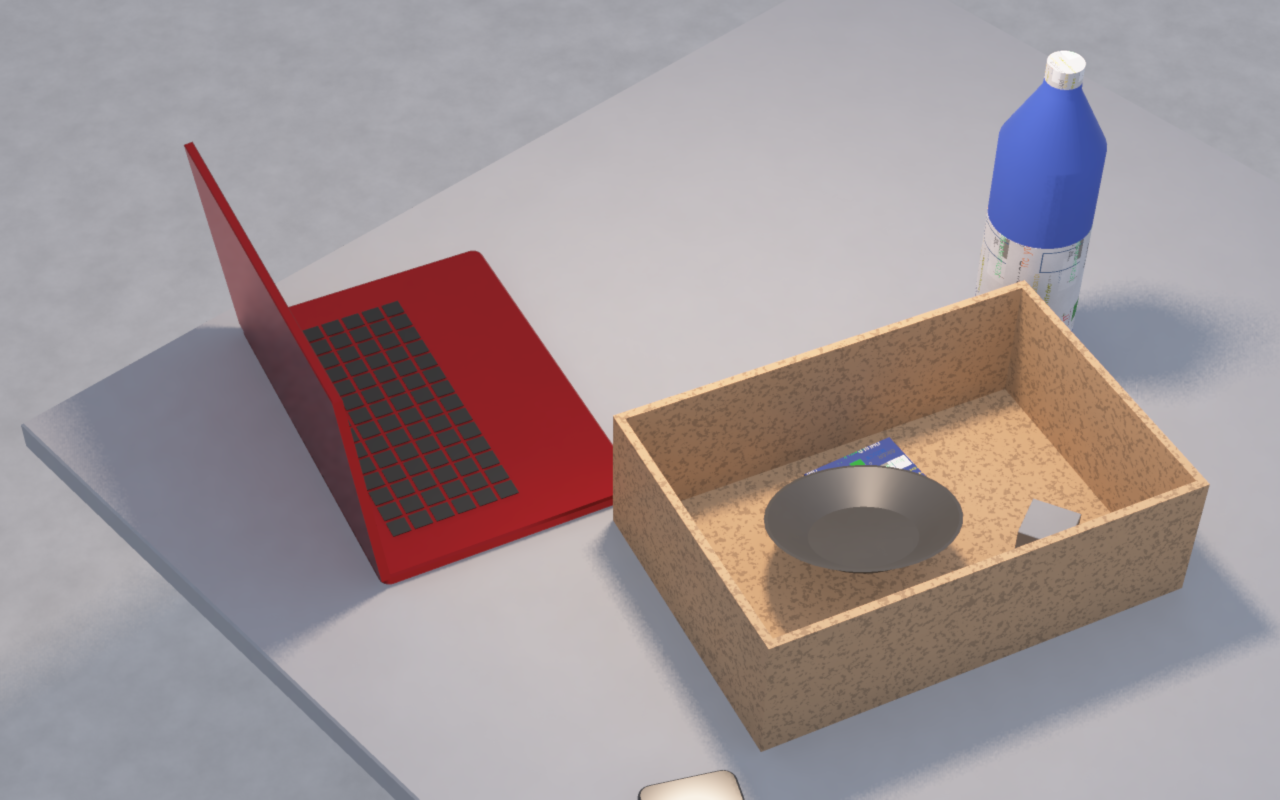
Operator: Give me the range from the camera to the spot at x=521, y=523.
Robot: It's 1.82 m away.
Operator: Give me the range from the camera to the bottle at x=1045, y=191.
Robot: It's 1.81 m away.
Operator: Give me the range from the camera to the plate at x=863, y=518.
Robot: It's 1.79 m away.
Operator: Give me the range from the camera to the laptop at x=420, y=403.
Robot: It's 1.92 m away.
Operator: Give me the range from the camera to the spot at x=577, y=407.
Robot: It's 1.92 m away.
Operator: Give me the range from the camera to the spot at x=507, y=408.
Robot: It's 1.92 m away.
